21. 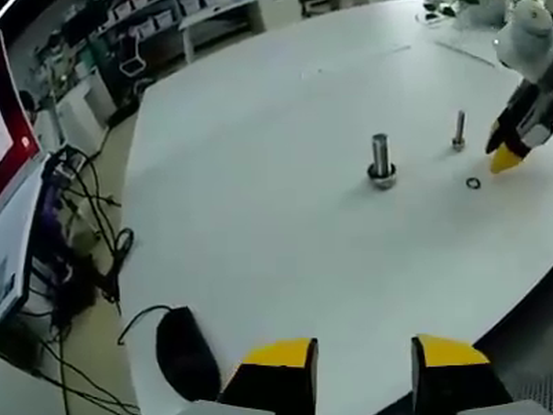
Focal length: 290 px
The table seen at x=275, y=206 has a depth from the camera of 14.8 inches.
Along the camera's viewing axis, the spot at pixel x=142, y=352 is 11.9 inches out.
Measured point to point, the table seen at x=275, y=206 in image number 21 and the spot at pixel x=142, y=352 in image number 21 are 10.1 inches apart.
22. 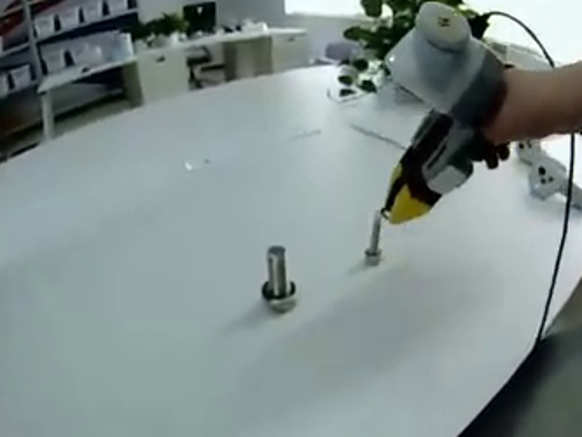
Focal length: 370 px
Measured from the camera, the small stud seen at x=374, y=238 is 16.0 inches away.
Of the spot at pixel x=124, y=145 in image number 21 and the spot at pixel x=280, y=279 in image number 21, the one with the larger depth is the spot at pixel x=124, y=145 in image number 21.
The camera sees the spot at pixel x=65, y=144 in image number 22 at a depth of 35.3 inches.
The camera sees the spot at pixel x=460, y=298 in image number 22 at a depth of 14.6 inches.
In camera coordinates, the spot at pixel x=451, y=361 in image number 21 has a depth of 3.1 inches.
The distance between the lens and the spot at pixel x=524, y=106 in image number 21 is 8.8 inches.
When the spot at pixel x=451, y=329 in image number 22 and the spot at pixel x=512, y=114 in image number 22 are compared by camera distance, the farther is the spot at pixel x=451, y=329 in image number 22.
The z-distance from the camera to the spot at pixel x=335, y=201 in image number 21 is 13.7 inches.
